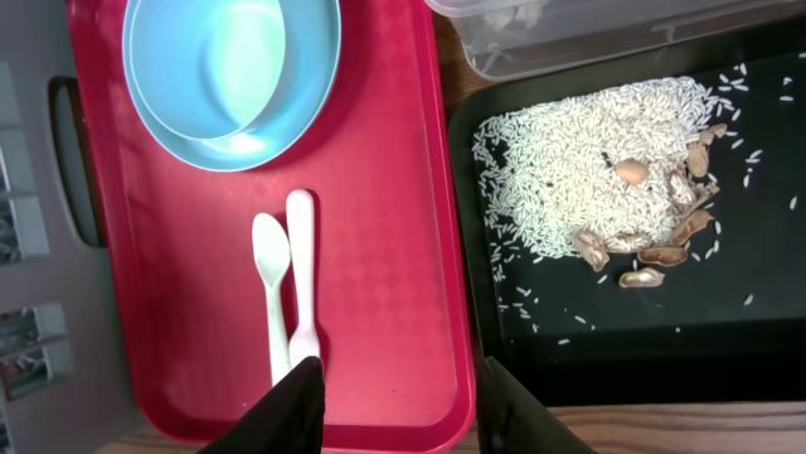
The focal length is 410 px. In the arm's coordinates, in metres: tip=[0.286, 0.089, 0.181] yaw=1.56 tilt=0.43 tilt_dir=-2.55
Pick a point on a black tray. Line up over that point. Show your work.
Black tray: pixel (732, 358)
Where the gripper would land: (467, 261)
Gap right in the image: about 0.156 m
Gap up in the image: about -0.054 m
Image right, in the arm's axes = (cos(yaw), sin(yaw)) = (cos(1.56), sin(1.56)) = (0.011, 1.000)
Image up, in the arm's axes = (-sin(yaw), cos(yaw)) = (-1.000, 0.011)
Move = gap right * image right + gap up * image up = 0.156 * (0.011, 1.000) + (-0.054) * (-1.000, 0.011) = (0.056, 0.155) m
New position = tip + move = (0.286, 0.089) + (0.056, 0.155) = (0.342, 0.244) m
Distance to move = sqrt(0.056^2 + 0.155^2) = 0.165 m
Lined up to begin with (within 0.02 m)? 0.165 >= 0.02, so no
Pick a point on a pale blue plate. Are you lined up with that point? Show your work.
Pale blue plate: pixel (233, 153)
Where the gripper would land: (467, 261)
Gap right in the image: about -0.180 m
Gap up in the image: about 0.073 m
Image right, in the arm's axes = (cos(yaw), sin(yaw)) = (cos(1.56), sin(1.56)) = (0.011, 1.000)
Image up, in the arm's axes = (-sin(yaw), cos(yaw)) = (-1.000, 0.011)
Move = gap right * image right + gap up * image up = -0.180 * (0.011, 1.000) + 0.073 * (-1.000, 0.011) = (-0.075, -0.179) m
New position = tip + move = (0.286, 0.089) + (-0.075, -0.179) = (0.211, -0.090) m
Distance to move = sqrt((-0.075)^2 + (-0.179)^2) = 0.194 m
Lined up (within 0.02 m)? 0.194 >= 0.02, so no
